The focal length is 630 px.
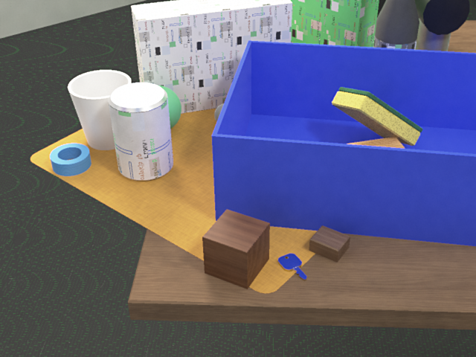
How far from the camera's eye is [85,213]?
2.174 metres

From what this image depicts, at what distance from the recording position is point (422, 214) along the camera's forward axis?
2.309ft

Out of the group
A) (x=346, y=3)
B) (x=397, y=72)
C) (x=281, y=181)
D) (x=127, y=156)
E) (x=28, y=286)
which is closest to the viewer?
(x=281, y=181)

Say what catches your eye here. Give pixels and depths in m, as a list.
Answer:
- block (236,248): 0.641 m
- key (291,265): 0.691 m

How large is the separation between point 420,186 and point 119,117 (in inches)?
14.35

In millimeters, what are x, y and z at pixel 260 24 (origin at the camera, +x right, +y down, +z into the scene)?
(33, -225, 926)

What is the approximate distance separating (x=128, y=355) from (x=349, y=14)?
1100mm

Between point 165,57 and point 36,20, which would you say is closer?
point 165,57

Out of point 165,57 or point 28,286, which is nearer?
point 165,57

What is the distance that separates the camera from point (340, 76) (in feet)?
2.957

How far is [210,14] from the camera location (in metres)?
0.895

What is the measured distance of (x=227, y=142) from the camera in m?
0.692

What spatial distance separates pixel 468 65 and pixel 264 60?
0.280 m

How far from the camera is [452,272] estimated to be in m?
0.684

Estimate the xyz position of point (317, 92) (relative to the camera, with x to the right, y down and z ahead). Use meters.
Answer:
(0.116, -0.125, 0.922)

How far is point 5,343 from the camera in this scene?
1717mm

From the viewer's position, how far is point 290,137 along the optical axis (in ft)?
2.975

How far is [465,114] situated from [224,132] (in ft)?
1.249
